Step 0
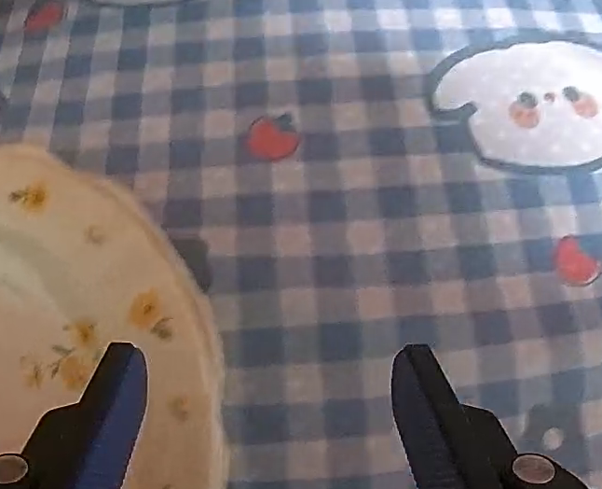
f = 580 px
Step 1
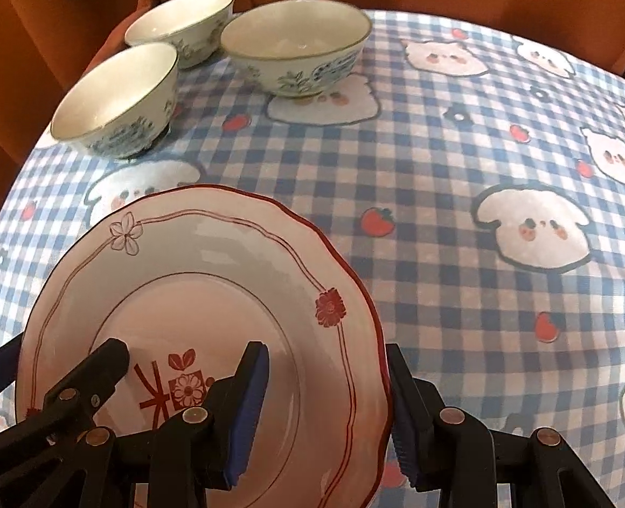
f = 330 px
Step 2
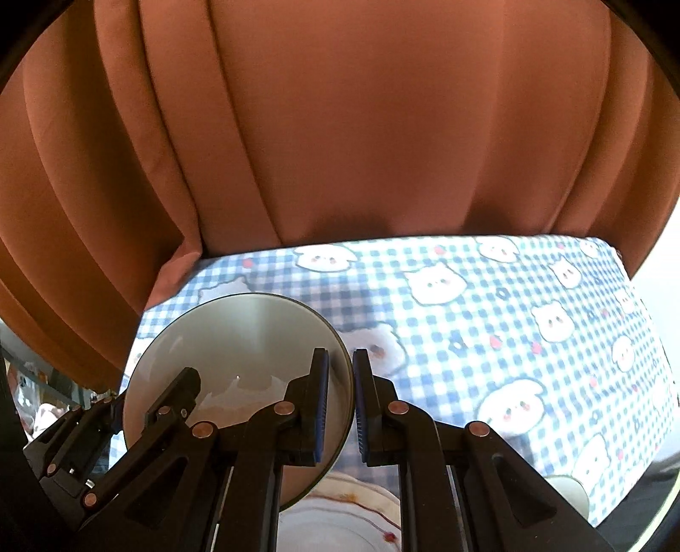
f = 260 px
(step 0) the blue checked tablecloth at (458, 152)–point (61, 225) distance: 16 cm
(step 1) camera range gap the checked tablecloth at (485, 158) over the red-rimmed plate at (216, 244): 11 cm
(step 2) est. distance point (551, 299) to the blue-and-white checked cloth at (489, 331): 18 cm
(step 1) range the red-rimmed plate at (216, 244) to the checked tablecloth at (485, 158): 23 cm
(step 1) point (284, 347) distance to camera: 12 cm
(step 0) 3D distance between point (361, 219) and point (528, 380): 9 cm
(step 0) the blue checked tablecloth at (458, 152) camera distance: 24 cm
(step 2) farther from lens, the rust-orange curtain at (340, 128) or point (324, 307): point (324, 307)
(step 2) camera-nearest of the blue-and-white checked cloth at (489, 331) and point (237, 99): point (237, 99)
